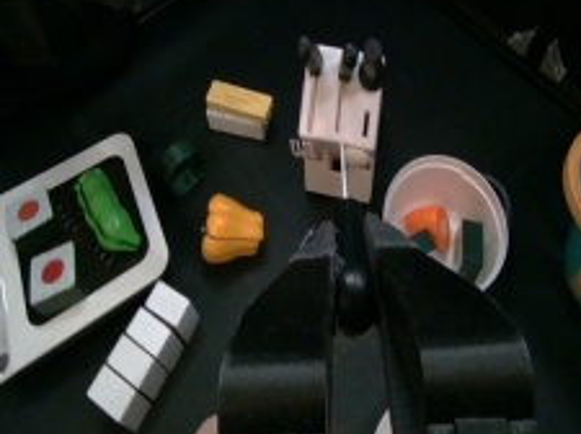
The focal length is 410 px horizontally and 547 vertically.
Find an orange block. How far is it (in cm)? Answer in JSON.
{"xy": [238, 109], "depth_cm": 45.6}
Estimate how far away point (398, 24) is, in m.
0.585
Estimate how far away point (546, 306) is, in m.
0.391
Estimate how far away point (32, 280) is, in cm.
35.2
